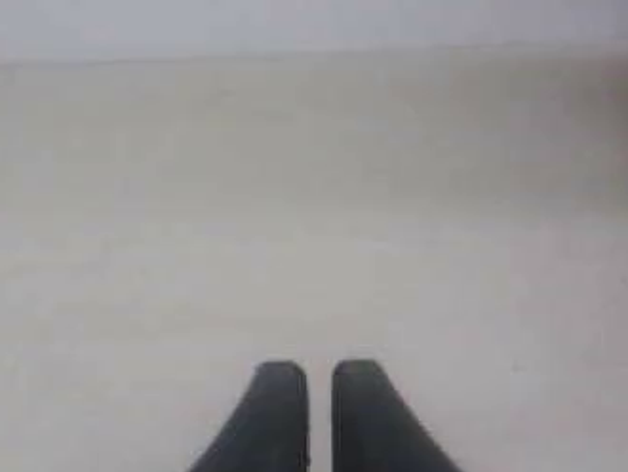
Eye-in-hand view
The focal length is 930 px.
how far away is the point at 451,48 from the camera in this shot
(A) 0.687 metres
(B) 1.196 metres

(A)

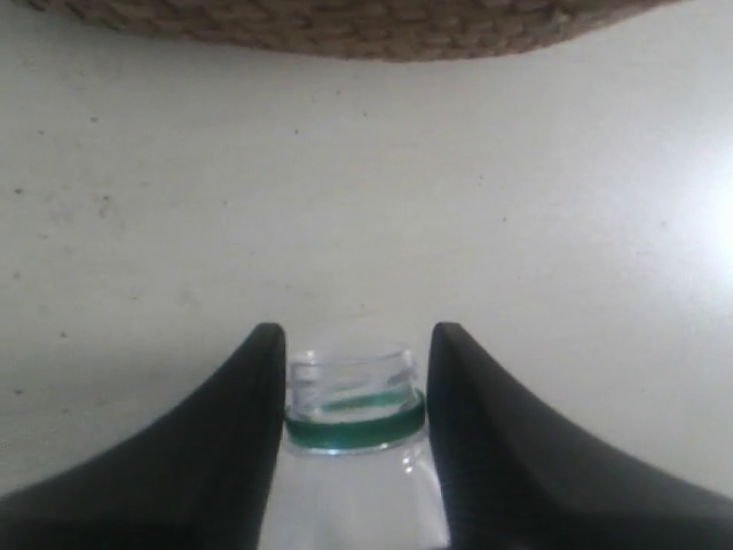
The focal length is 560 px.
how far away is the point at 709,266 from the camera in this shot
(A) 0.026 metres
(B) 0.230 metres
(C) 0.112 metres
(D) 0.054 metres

(B)

